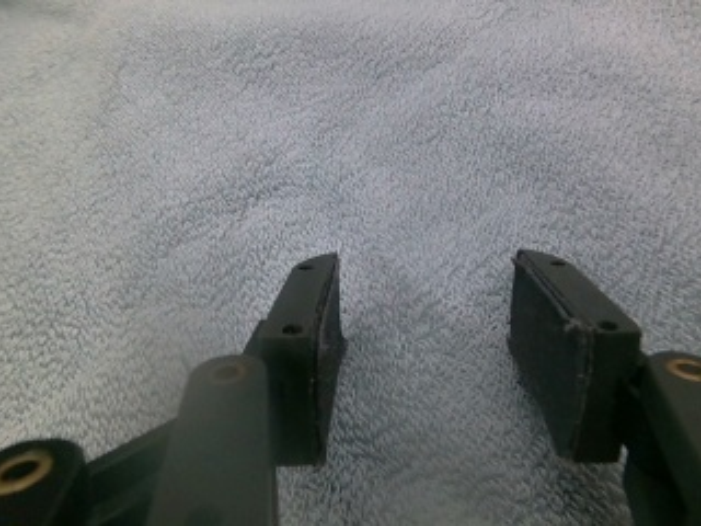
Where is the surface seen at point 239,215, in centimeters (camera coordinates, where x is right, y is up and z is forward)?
(-3.8, 1.7, 17.0)

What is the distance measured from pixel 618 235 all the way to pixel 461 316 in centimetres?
5.7

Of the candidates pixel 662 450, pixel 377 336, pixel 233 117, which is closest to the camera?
pixel 662 450

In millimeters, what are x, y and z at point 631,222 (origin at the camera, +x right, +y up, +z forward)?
(85, 12, 137)

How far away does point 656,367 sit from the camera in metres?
0.068

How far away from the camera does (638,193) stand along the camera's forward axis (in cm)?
14.0

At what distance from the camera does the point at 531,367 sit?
9.3cm

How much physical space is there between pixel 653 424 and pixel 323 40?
0.187 meters

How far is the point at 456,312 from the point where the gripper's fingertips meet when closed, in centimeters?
1.8

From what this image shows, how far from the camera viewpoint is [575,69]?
0.165 metres

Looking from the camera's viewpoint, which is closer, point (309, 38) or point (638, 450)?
point (638, 450)

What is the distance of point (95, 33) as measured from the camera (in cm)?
24.3

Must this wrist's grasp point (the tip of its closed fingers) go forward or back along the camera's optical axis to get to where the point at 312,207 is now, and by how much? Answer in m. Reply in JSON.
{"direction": "forward", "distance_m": 0.055}

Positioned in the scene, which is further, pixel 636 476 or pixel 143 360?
pixel 143 360

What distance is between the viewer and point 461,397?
0.353 ft

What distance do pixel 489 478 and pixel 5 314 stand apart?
0.175 meters

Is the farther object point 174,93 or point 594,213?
point 174,93

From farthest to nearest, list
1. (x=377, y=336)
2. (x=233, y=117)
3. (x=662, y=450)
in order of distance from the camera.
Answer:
(x=233, y=117) > (x=377, y=336) > (x=662, y=450)

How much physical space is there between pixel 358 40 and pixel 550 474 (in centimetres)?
17.2

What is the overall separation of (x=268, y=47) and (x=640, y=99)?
5.83 inches

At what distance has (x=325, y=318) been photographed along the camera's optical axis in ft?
0.288

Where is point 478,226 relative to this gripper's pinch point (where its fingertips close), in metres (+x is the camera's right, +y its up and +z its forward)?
(0.023, 0.018, 0.035)

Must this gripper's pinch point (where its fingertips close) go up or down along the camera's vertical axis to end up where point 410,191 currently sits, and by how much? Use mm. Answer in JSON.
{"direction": "up", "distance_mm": 30}

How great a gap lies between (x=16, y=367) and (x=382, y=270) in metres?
0.128

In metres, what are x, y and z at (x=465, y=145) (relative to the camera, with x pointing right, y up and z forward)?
(0.040, 0.041, 0.163)

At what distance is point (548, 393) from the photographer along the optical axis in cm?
8.5

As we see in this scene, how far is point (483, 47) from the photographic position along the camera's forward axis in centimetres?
17.9
